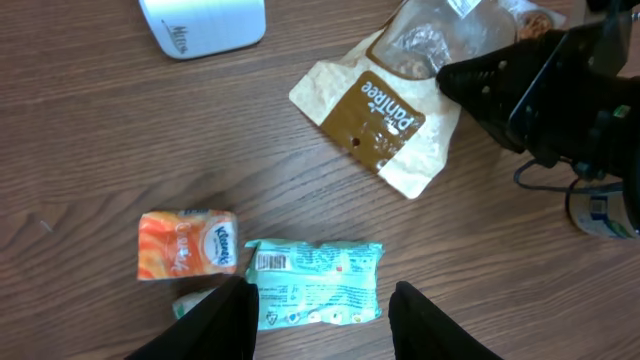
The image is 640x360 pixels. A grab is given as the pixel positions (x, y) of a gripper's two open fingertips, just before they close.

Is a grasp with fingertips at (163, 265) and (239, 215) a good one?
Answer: No

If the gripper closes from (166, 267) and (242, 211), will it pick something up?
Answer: No

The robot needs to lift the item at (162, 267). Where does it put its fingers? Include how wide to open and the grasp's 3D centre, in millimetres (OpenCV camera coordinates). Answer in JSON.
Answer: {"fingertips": [[192, 197], [194, 283]], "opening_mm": 74, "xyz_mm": [-111, 51, 280]}

